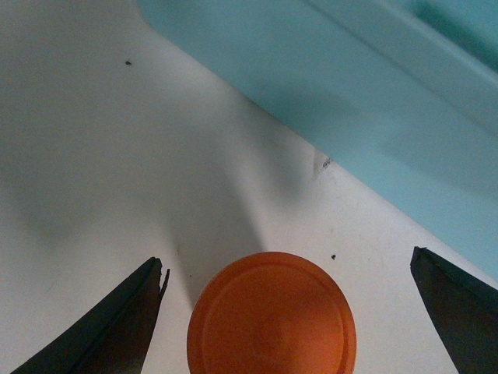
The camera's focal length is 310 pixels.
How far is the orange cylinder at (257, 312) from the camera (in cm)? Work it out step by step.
Actual size ≈ 4.4 cm
Edges: (193, 312), (351, 312)
Apparent size = 351 - 193 = 158 px
Distance from the camera = focal length · actual size / apparent size = 310 · 4.4 / 158 = 8.6 cm
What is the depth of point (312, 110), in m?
0.152
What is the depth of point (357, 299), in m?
0.167
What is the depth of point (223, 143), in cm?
18.1
